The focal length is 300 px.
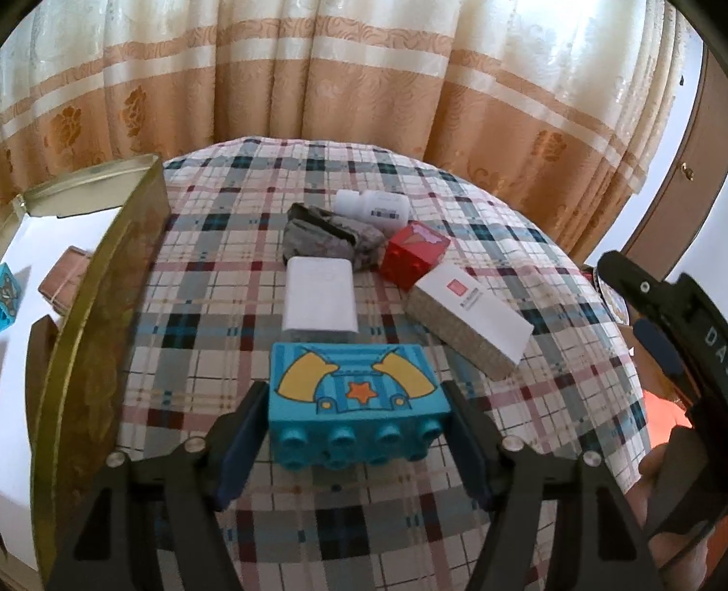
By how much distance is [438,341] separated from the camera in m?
0.175

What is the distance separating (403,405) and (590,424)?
162 mm

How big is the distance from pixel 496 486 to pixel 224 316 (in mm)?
158

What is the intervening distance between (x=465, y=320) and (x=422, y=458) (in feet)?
0.262

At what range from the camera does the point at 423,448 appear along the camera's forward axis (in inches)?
3.97

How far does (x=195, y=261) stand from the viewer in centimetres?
18.1

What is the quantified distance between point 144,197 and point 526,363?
0.915ft

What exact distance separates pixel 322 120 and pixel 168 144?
28.1 centimetres

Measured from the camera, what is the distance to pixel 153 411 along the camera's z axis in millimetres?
110

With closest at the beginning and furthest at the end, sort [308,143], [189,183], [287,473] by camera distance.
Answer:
[287,473] → [189,183] → [308,143]

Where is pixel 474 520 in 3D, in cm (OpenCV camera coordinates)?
(5.5, 10.8, 10.4)

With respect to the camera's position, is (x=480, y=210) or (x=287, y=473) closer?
(x=287, y=473)

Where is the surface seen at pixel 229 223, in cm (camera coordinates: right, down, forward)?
(-10.7, -5.9, 21.5)

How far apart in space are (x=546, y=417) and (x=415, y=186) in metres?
0.257

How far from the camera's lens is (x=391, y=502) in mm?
108

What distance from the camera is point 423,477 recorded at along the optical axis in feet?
0.389

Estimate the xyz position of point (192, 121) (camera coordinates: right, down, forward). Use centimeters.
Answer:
(-25.0, -26.2, 32.5)

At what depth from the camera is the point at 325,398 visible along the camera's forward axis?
91mm

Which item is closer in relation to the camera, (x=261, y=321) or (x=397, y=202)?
(x=261, y=321)

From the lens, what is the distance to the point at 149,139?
335 mm

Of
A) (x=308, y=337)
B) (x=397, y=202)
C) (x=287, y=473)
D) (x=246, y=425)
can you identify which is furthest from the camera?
(x=397, y=202)

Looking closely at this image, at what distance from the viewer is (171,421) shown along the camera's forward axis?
11.0cm
